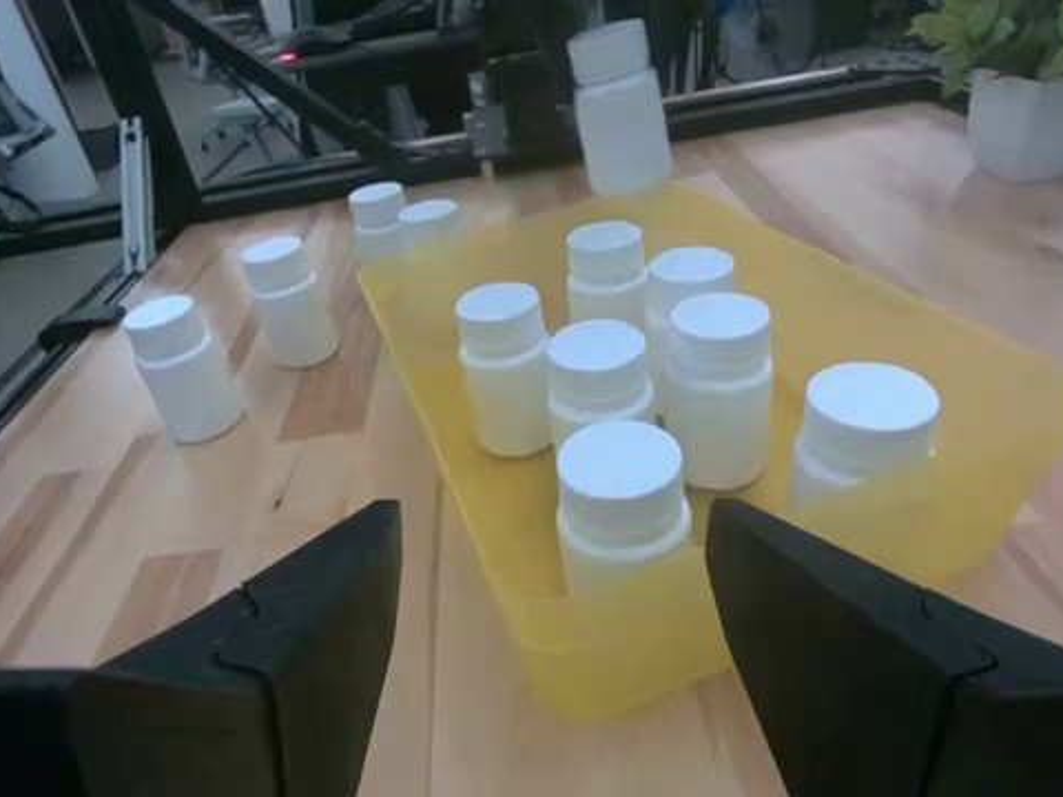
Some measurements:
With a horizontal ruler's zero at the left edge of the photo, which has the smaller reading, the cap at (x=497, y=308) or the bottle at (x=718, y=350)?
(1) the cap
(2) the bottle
1

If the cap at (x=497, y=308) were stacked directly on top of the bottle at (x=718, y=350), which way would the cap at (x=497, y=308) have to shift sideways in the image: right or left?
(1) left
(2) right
2

